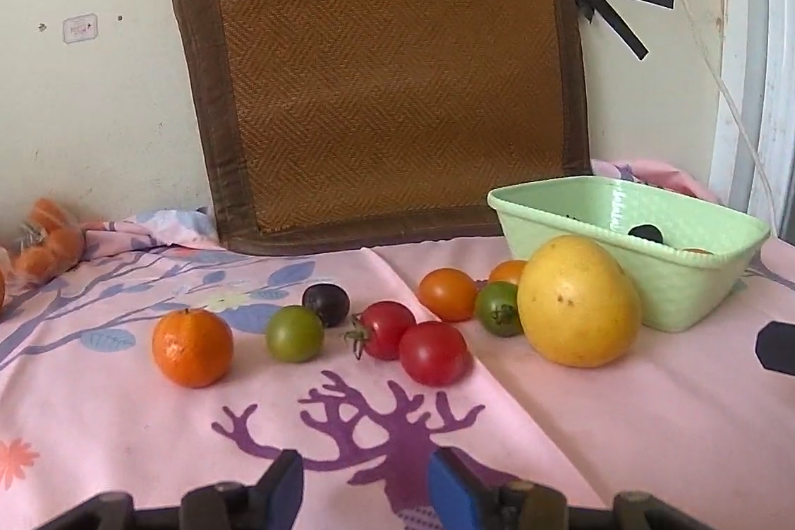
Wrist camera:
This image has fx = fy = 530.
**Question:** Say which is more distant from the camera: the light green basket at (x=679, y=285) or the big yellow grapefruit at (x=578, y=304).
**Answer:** The light green basket

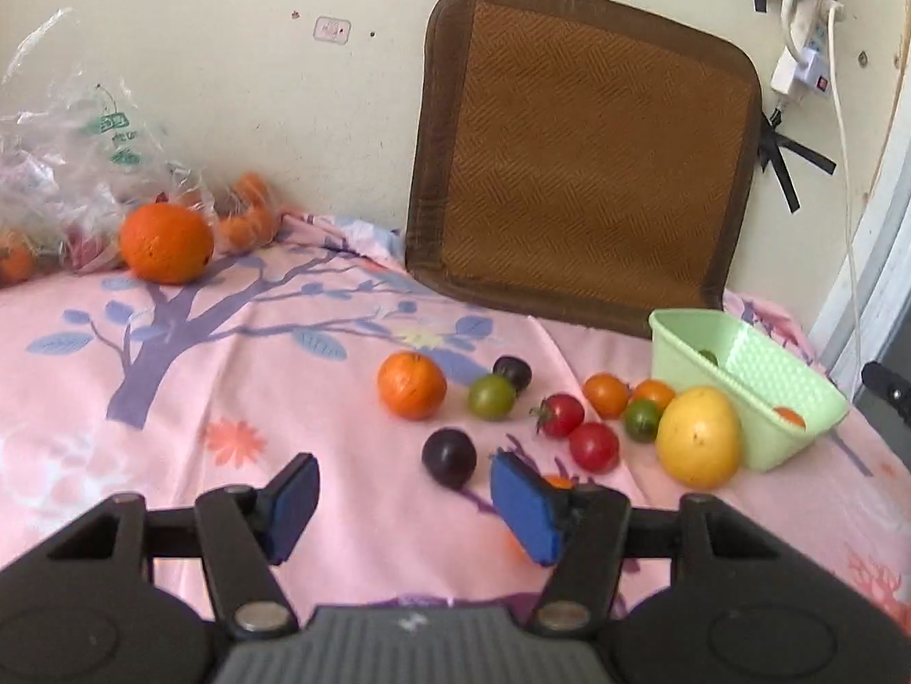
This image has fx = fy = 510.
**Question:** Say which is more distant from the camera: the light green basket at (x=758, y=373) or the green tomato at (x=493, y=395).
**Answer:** The light green basket

